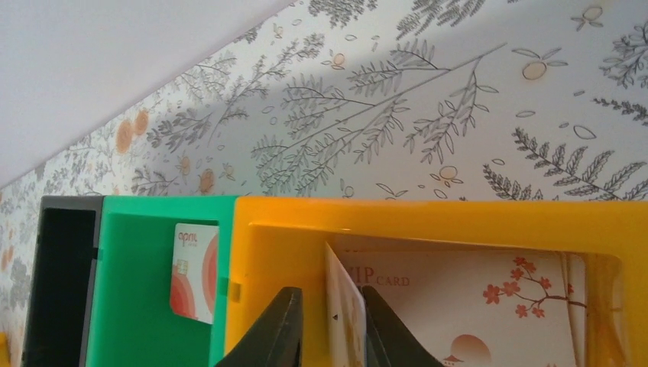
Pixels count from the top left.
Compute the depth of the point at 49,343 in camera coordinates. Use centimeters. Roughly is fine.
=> ~26 centimeters.
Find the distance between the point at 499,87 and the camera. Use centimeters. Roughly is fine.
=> ~15 centimeters.
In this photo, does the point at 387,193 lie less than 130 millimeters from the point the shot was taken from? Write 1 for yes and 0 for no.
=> 0
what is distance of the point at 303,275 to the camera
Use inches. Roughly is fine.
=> ~5 inches.
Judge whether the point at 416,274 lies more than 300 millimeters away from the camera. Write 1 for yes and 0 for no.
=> 0
